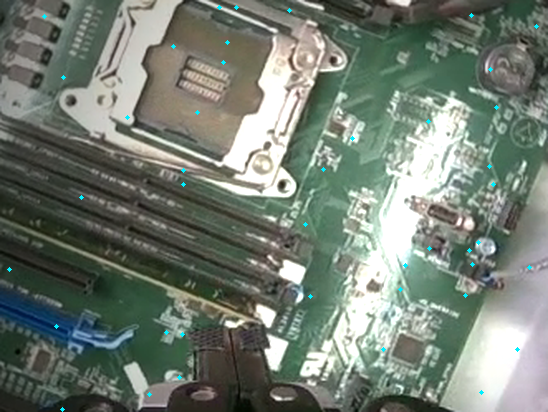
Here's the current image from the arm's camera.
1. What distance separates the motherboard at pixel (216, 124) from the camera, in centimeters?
Approximately 26.4 cm.
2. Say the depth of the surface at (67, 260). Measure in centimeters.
Approximately 26.7 cm.
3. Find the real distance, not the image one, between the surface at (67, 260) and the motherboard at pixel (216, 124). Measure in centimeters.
Approximately 8.4 cm.
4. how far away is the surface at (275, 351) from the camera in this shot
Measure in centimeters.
Approximately 28.0 cm.
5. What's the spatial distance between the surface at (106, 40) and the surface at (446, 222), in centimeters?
Approximately 15.5 cm.
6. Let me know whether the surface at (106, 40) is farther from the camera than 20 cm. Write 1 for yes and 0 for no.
1
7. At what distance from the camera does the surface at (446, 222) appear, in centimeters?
Approximately 26.8 cm.
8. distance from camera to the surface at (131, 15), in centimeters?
Approximately 25.5 cm.
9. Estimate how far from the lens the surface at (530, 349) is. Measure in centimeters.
Approximately 30.7 cm.
